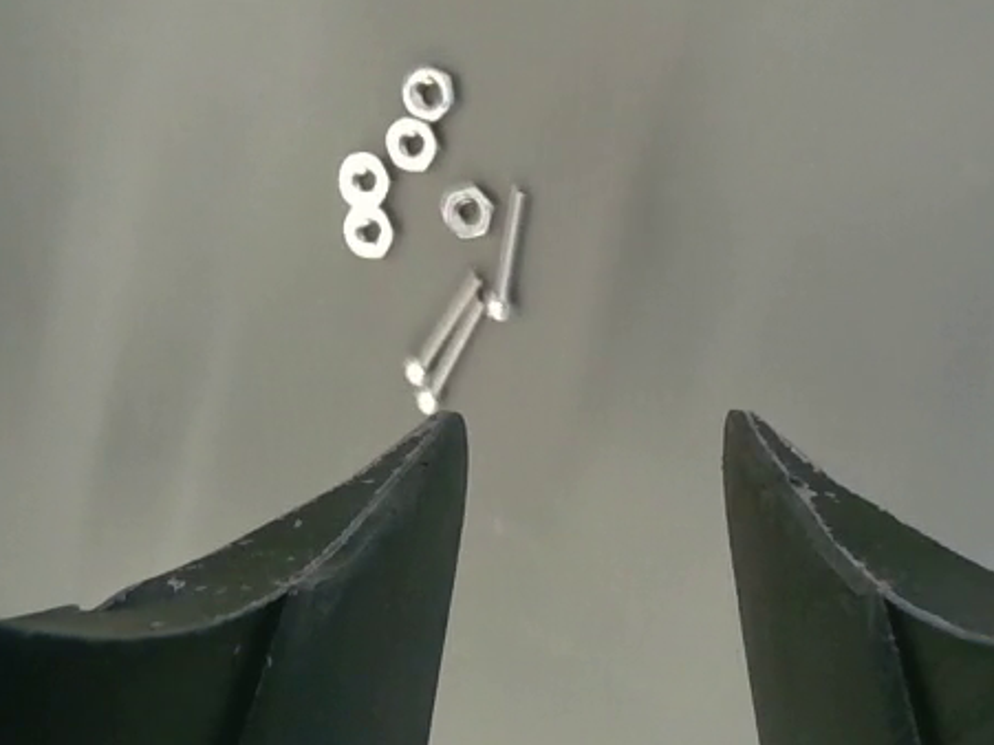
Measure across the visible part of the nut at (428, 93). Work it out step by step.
Actual span ≈ 1.5 cm
Edge pixels: (428, 67), (428, 122)
Span in pixels = 122 − 67 = 55 px
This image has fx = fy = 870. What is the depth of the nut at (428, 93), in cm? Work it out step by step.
Depth = focal length × actual span ÷ span in pixels = 870 × 1.5 ÷ 55 = 23.7 cm
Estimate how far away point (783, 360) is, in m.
0.231
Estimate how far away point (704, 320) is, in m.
0.233
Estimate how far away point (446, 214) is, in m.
0.237
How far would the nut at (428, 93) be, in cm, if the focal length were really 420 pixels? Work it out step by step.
Depth = focal length × actual span ÷ span in pixels = 420 × 1.5 ÷ 55 = 11.5 cm
